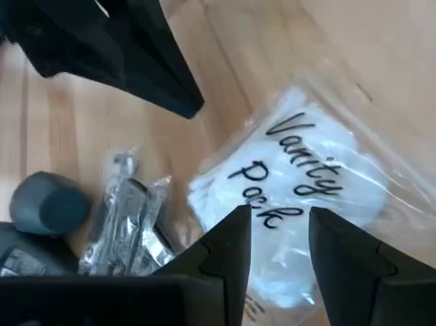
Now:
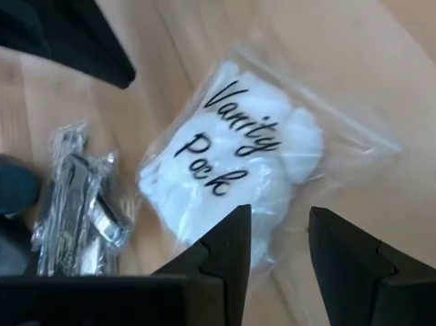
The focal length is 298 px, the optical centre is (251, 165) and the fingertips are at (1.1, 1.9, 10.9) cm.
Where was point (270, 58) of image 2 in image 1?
[340, 91]
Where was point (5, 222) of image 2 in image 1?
[52, 243]
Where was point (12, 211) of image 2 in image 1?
[59, 232]
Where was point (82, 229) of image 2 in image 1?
[136, 255]
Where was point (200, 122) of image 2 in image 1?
[259, 149]
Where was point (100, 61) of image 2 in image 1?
[174, 94]
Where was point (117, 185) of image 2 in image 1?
[171, 210]
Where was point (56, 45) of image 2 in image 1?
[131, 77]
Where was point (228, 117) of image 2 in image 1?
[290, 151]
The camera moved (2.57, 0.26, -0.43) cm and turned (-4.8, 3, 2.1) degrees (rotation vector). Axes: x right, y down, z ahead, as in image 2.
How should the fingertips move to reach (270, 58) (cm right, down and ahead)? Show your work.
In image 1: (340, 91)
Lens distortion: small
With the camera's turn undone = (340, 91) rotated by (4.8, -3, -2.1) degrees = (322, 62)
Shift in x = 322 - 270 = 52 px
Pixels from centre = 322 - 251 = 71 px
Depth = (focal length × move right - pixels from centre × move ahead) / shift = (298 × 2.57 - 71 × (-0.43)) / 52 = (765.86 - (-30.53)) / 52 = 796.39 / 52 = 15.3 cm
Right of the camera = (x - centre x) × depth / focal length = (270 - 251) × 15.3 / 298 = 1.0 cm
Down from the camera = (y - centre y) × depth / focal length = (58 - 165) × 15.3 / 298 = -5.5 cm
Offset = (right, down, depth) - fingertips = (1.0, -5.5, 15.3) - (1.1, 1.9, 10.9) = (-0.1, -7.4, 4.4) cm
If I closed now, would that point be between the fingertips? no
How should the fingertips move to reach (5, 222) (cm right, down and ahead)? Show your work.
In image 1: (52, 243)
Lens distortion: small
With the camera's turn undone = (52, 243) rotated by (4.8, -3, -2.1) degrees = (35, 227)
Shift in x = 35 - 5 = 30 px
Pixels from centre = 35 - 251 = -216 px
Depth = (focal length × move right - pixels from centre × move ahead) / shift = (298 × 2.57 - (-216) × (-0.43)) / 30 = (765.86 - 92.88) / 30 = 672.98 / 30 = 22.4 cm
Right of the camera ≈ -18.7 cm
Down from the camera ≈ 4.4 cm
Offset = (right, down, depth) - fingertips = (-18.7, 4.4, 22.4) - (1.1, 1.9, 10.9) = (-19.8, 2.5, 11.5) cm
If I closed now, would that point be between the fingertips? no
